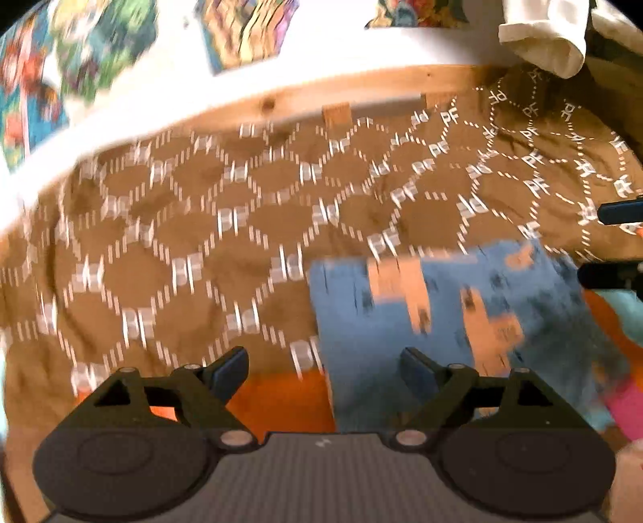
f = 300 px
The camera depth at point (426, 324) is 18.4 centimetres.
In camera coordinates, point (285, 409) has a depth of 19.5 centimetres.
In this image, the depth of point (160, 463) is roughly 4.6 centimetres.
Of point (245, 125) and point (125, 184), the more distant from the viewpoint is point (245, 125).
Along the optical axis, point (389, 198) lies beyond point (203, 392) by 24.2 centimetres.
